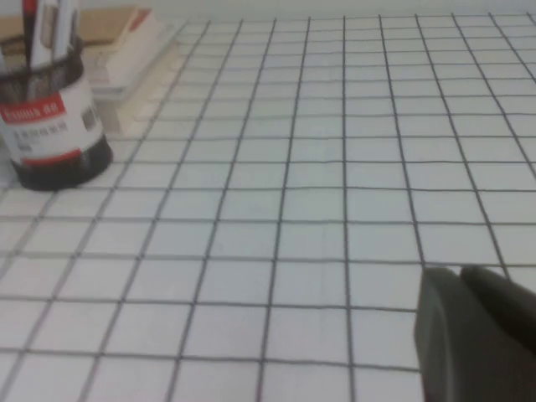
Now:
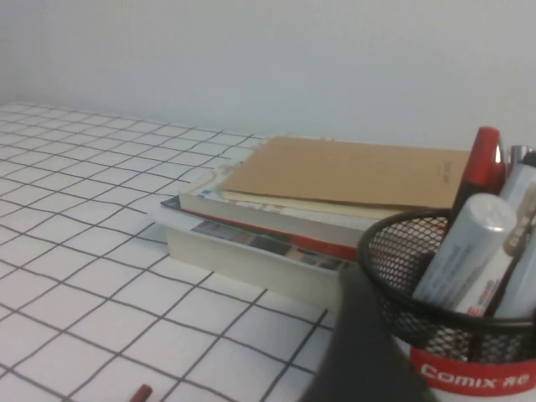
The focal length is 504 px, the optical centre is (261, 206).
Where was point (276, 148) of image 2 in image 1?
out of view
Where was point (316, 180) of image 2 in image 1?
out of view
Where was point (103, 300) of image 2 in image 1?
out of view
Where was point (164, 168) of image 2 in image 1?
out of view
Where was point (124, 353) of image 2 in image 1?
out of view
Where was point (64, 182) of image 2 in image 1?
out of view
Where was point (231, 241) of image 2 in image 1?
out of view
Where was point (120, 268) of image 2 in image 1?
out of view
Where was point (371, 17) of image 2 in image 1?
out of view
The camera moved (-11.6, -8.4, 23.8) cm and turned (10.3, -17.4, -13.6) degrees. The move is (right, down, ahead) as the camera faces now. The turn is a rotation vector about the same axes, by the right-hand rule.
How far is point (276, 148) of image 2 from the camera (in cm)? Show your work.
Same point in image 1: out of view, so can't triangulate
Depth by eye ≈ 46.9 cm
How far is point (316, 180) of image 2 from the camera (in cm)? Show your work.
Same point in image 1: out of view, so can't triangulate
Depth by eye ≈ 39.2 cm
